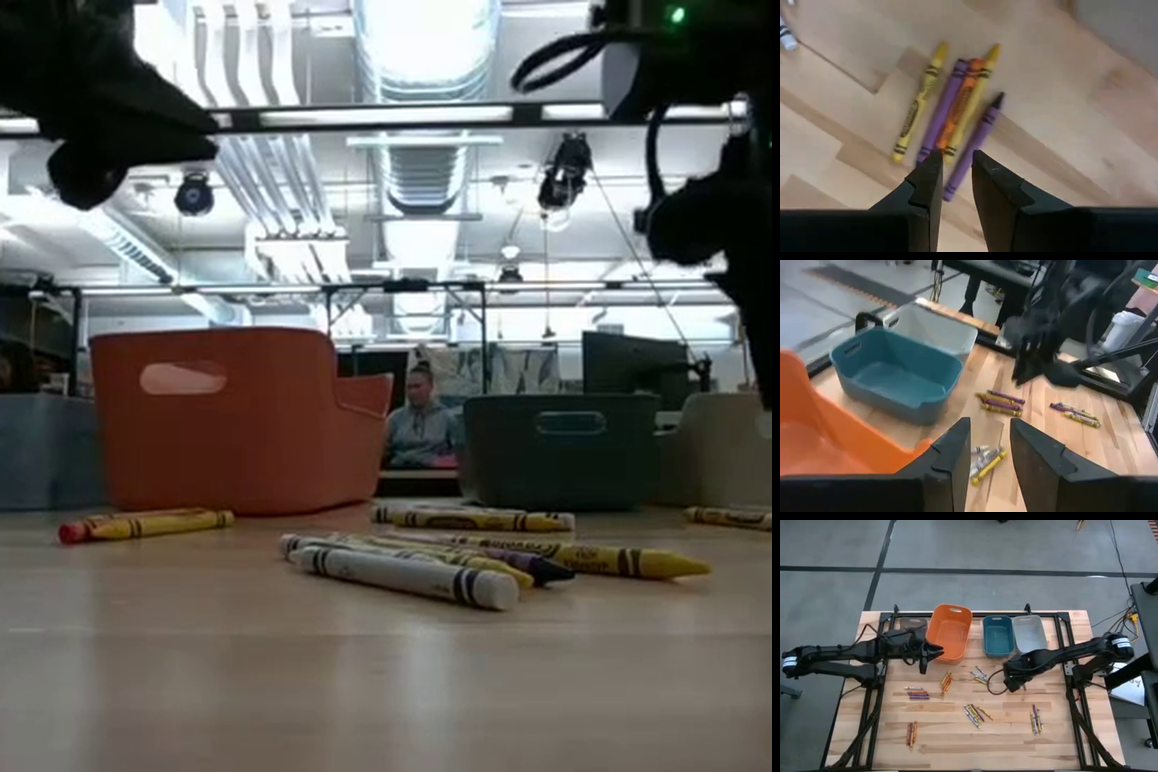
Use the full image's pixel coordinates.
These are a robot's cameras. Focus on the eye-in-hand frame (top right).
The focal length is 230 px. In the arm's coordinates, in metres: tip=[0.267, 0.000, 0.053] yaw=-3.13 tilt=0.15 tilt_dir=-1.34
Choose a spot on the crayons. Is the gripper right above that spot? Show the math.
Crayons: at (951, 111)
Going straight down, the gripper lands at: (957, 133)
Error right in the image ≈ -0.005 m
Error up in the image ≈ 0.016 m
Image right, in the arm's axes = (cos(yaw), sin(yaw)) = (cos(-3.13), sin(-3.13)) = (-1.000, -0.012)
Image up, in the arm's axes = (-sin(yaw), cos(yaw)) = (0.012, -1.000)
Move = error right × image right + error up × image up = -0.005 × (-1.000, -0.012) + 0.016 × (0.012, -1.000) = (0.005, -0.016) m
Goal = tip + move = (0.267, 0.000) + (0.005, -0.016) = (0.272, -0.016) m
Distance to move = √(0.005² + (-0.016)²) = 0.017 m
Lined up (within 0.02 m)? 0.017 < 0.02, so yes
